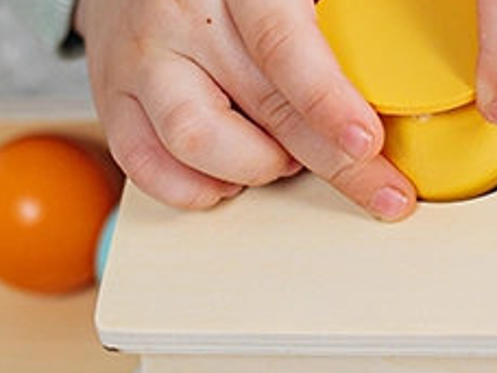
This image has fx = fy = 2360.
Not the pixel distance, the real one: how far is the wooden lid at (410, 267) from the orange wooden ball at (40, 212) in cm? No need to be exact.
Answer:
13 centimetres
Give me the depth of the surface at (227, 75). Report lengths in cm. No need to be exact.
Answer:
58 centimetres
Next: the wooden box at (195, 350) or the orange wooden ball at (40, 212), which is closer to the camera?
Answer:
The wooden box
From this vantage point, how far off is the yellow wooden disc at (406, 35) in cm? No need to be exact.
Answer:
57 centimetres
Compared with the wooden lid at (410, 267), is the surface at (83, 184) closer to the camera? (Y/N)
Answer:
N
How far does the surface at (238, 7) lie from the point of view of this shot in cm? No need to be exact.
Answer:
58 centimetres
How long would a straight line from the yellow wooden disc at (406, 35) to the wooden box at (195, 350) be in cm? No need to be exact.
Answer:
9 centimetres
